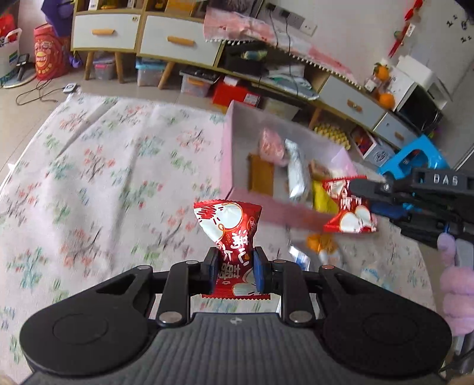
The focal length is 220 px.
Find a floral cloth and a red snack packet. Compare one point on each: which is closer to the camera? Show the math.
Floral cloth: at (99, 195), depth ≈ 18.0 cm
Red snack packet: at (229, 222), depth ≈ 12.9 cm
Compare the depths: 12.9 < 18.0
Answer: red snack packet
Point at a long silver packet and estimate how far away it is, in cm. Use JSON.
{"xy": [298, 174], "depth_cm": 27.0}
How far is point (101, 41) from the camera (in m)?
0.581
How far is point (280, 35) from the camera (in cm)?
66.0
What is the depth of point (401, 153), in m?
0.936
